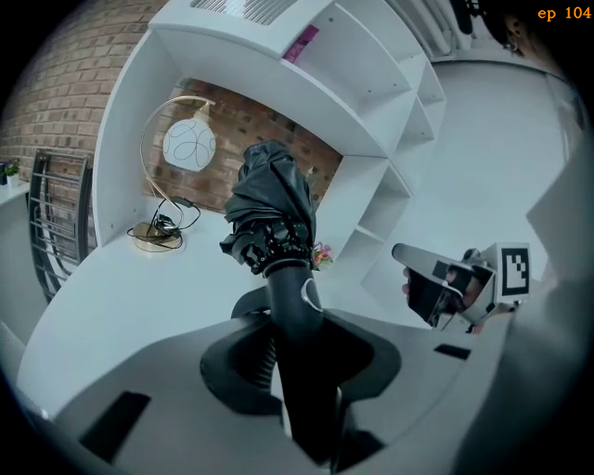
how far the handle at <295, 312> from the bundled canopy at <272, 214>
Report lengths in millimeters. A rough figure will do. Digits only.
70

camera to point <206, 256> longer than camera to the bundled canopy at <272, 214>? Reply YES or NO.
YES

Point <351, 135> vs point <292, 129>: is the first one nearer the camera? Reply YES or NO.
YES

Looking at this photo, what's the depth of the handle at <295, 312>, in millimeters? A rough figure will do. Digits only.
86

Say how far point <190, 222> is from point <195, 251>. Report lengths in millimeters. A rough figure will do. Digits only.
136

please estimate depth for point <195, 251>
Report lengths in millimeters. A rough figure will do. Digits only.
359

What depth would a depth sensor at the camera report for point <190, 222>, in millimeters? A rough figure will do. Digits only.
421

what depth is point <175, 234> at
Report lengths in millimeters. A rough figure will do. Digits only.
343

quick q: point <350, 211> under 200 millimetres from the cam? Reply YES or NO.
NO

